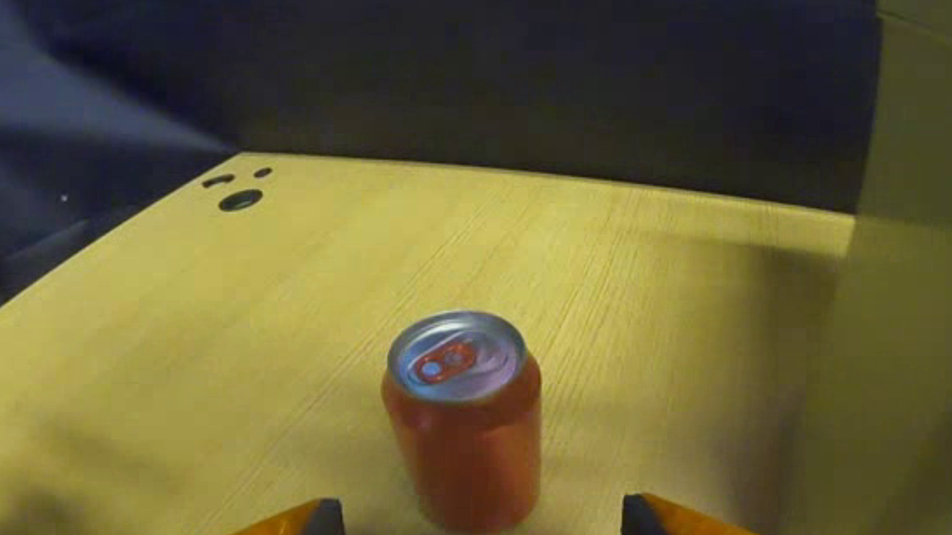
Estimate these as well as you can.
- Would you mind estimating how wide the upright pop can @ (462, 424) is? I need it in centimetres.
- The true width of the upright pop can @ (462, 424) is 5.8 centimetres.
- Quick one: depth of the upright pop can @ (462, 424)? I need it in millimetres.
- The upright pop can @ (462, 424) has a depth from the camera of 194 millimetres.
